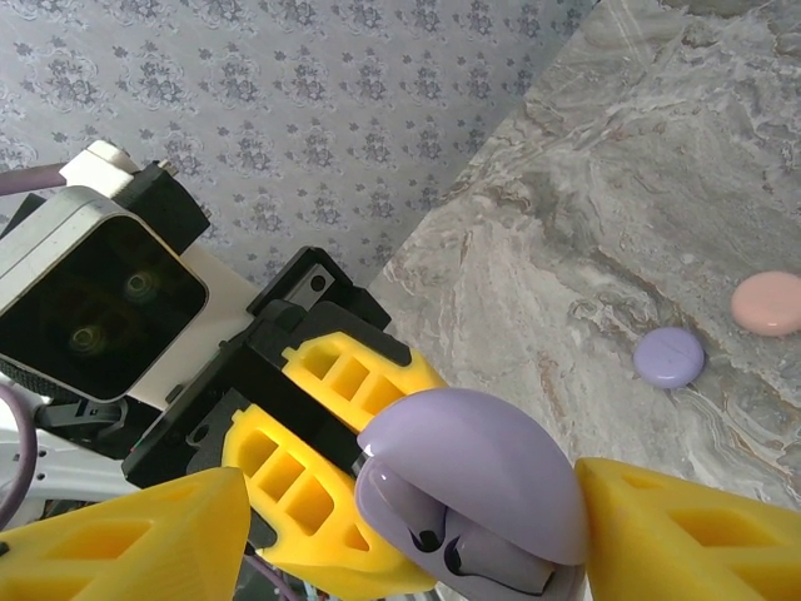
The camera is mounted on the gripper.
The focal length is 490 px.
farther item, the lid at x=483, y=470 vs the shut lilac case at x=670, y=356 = shut lilac case
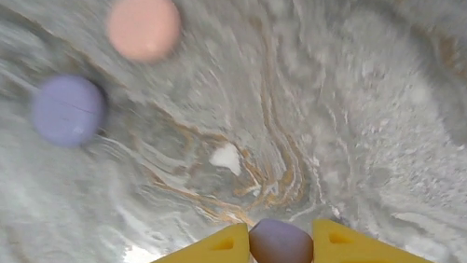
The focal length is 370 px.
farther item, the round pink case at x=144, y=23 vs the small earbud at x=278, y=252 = round pink case
